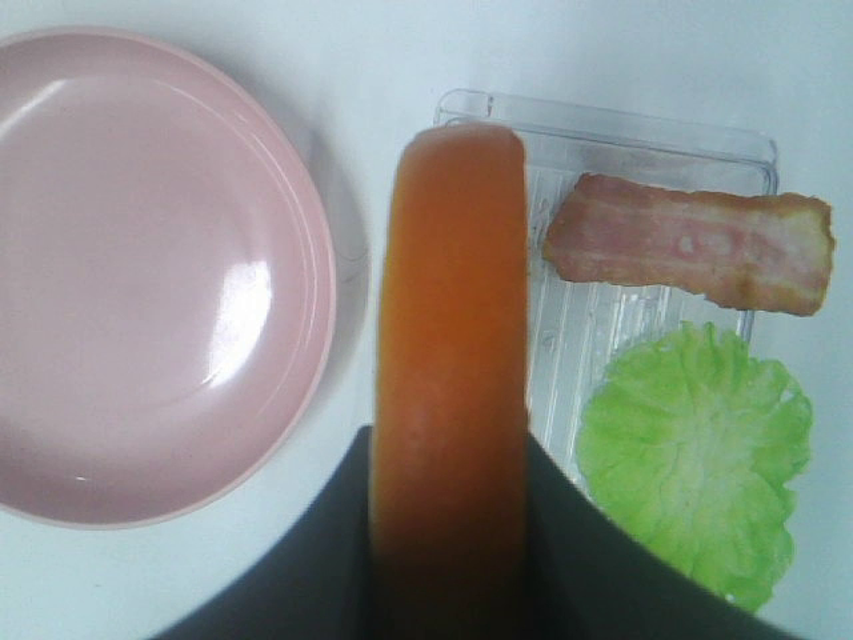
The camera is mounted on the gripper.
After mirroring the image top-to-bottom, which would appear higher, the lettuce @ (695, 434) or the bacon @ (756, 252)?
The lettuce.
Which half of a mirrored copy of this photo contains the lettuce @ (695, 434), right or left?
Left.
